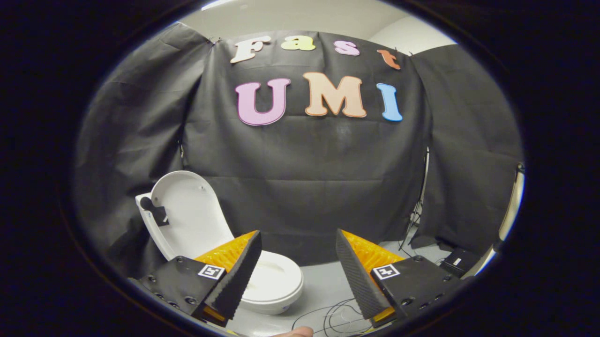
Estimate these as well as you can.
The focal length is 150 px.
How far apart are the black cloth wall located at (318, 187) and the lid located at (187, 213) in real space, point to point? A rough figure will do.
Close to 64 centimetres.
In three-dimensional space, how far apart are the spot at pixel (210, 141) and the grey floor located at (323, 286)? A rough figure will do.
I get 115 centimetres.
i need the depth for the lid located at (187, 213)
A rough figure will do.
Roughly 47 centimetres.
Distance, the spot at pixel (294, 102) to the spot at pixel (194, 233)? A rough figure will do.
85 centimetres or so.
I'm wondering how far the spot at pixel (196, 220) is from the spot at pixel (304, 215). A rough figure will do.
Looks like 55 centimetres.
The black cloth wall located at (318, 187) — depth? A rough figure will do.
The black cloth wall located at (318, 187) sits about 79 centimetres away.
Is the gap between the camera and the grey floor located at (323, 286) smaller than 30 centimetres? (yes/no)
No.
